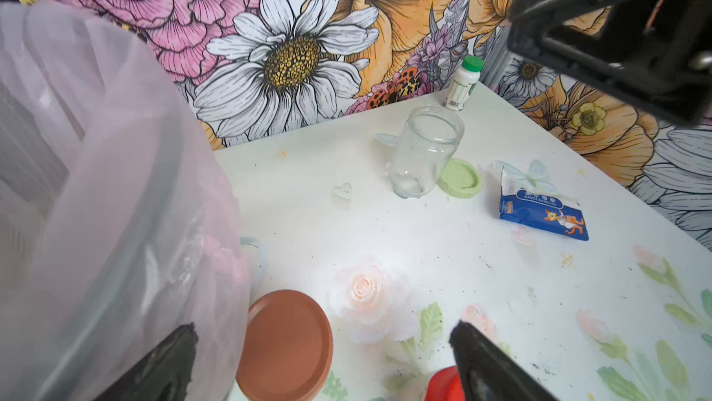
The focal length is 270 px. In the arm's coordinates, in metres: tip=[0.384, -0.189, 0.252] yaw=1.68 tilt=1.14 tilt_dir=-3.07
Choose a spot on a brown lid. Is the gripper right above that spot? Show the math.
Brown lid: at (286, 356)
Going straight down, the gripper lands at: (313, 379)
Gap right in the image ≈ -0.022 m
Gap up in the image ≈ 0.013 m
Image right, in the arm's axes = (cos(yaw), sin(yaw)) = (cos(1.68), sin(1.68)) = (-0.109, 0.994)
Image up, in the arm's axes = (-sin(yaw), cos(yaw)) = (-0.994, -0.109)
Move = gap right * image right + gap up * image up = -0.022 * (-0.109, 0.994) + 0.013 * (-0.994, -0.109) = (-0.011, -0.023) m
Target = tip + move = (0.384, -0.189) + (-0.011, -0.023) = (0.373, -0.212) m
Length of the move = sqrt((-0.011)^2 + (-0.023)^2) = 0.025 m
Lined up (within 0.02 m)? 0.025 >= 0.02, so no
